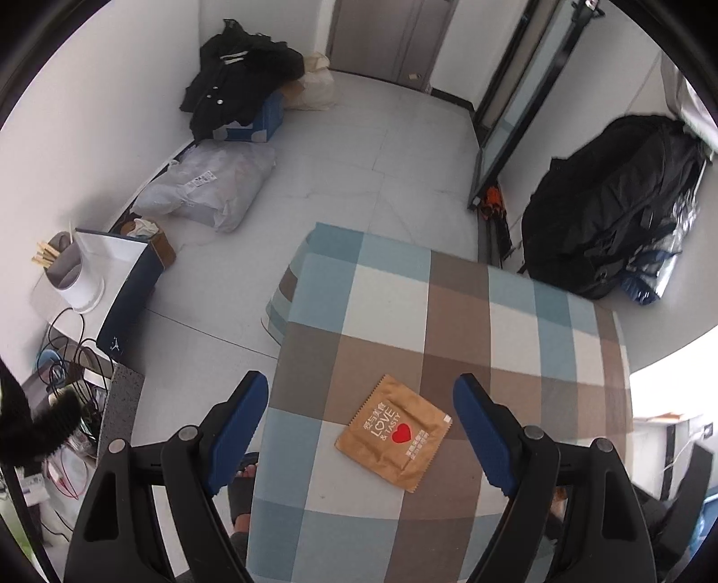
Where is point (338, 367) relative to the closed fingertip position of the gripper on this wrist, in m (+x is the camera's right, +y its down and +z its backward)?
(-0.013, 0.007, -0.058)

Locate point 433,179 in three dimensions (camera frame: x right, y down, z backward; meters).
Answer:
(0.315, -0.530, -1.042)

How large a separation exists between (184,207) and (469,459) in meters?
0.85

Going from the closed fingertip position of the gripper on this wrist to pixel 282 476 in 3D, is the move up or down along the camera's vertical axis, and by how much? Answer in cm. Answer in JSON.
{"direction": "down", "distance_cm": 7.4}

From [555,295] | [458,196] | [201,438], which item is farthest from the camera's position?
[458,196]

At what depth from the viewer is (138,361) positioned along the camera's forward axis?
0.52m

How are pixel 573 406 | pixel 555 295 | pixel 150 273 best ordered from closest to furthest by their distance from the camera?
pixel 573 406 → pixel 555 295 → pixel 150 273

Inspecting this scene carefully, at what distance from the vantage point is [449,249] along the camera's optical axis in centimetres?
86.6

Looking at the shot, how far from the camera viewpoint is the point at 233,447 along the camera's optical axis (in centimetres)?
7.3

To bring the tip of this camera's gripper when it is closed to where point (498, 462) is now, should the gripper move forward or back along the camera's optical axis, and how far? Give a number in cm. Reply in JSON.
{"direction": "back", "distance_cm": 6.5}

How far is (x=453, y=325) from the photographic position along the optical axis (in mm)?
221

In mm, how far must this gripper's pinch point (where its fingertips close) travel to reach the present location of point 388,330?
82

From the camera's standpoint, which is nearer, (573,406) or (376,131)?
(573,406)

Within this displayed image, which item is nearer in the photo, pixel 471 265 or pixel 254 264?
pixel 471 265

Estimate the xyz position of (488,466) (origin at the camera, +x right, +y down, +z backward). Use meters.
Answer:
(0.042, 0.052, -0.071)

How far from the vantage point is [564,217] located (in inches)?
14.92

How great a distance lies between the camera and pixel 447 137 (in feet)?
4.25

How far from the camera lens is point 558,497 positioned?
160mm

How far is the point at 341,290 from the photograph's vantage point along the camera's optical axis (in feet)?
0.71

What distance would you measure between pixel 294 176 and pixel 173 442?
38.73 inches

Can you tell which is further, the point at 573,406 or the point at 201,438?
the point at 573,406

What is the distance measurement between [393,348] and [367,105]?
1648mm

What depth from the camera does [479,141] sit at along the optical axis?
1.38 meters

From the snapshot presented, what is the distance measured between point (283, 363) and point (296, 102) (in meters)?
1.39

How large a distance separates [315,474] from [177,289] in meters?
0.67

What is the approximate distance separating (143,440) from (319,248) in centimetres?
63.0

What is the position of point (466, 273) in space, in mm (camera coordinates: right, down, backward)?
(103, -31, -248)
